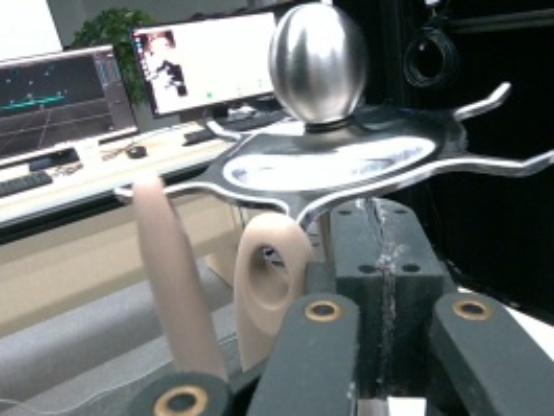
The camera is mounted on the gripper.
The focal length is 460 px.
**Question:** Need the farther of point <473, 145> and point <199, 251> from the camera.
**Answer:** Point <199, 251>

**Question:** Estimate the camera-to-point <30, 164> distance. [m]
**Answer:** 1.79 m

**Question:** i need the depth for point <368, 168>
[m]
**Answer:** 0.12 m

